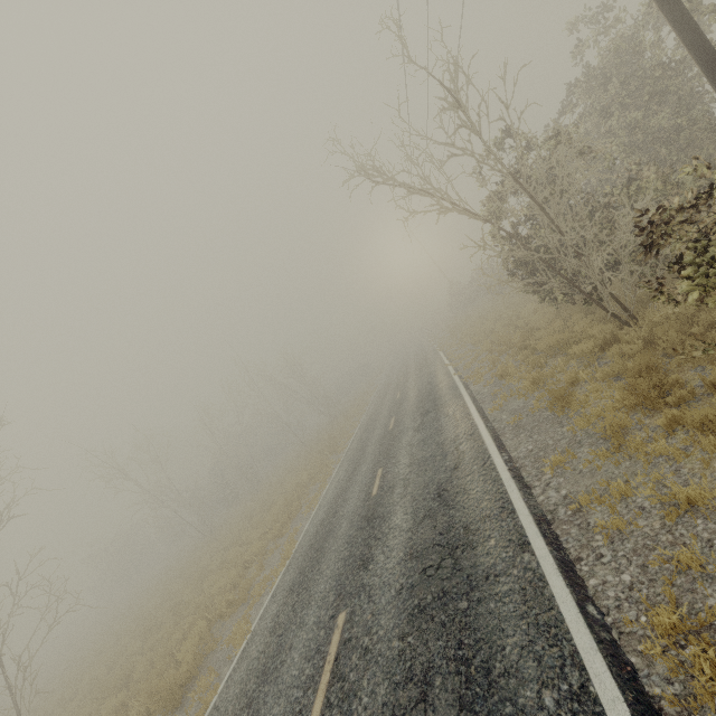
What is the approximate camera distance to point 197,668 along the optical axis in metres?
9.52

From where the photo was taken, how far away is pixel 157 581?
2808 cm

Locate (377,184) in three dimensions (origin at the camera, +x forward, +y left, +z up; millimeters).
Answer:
(10055, -550, 4886)

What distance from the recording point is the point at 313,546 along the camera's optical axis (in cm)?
1040

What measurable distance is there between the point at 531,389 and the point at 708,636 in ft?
22.5

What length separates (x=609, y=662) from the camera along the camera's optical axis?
123 inches

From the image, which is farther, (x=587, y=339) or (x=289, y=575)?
(x=289, y=575)

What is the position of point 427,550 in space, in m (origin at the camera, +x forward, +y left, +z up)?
(6.21, -1.21, -3.35)

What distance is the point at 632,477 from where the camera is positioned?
15.8 feet

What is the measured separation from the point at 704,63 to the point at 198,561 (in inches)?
1125

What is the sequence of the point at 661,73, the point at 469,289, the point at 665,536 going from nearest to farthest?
the point at 665,536 → the point at 661,73 → the point at 469,289

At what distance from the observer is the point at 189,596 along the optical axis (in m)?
16.1

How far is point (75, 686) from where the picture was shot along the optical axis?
57.5ft

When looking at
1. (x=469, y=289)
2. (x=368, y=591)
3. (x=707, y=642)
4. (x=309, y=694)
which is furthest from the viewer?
(x=469, y=289)

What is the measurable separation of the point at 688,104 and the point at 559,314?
6.63m

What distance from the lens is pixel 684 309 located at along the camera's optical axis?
22.8 ft

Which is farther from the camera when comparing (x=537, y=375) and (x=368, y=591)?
(x=537, y=375)

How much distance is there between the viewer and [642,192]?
30.0ft

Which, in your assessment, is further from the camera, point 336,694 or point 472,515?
point 472,515

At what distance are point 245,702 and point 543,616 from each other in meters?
5.62

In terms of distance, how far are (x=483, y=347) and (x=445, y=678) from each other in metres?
13.8

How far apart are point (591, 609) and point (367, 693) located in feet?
9.56
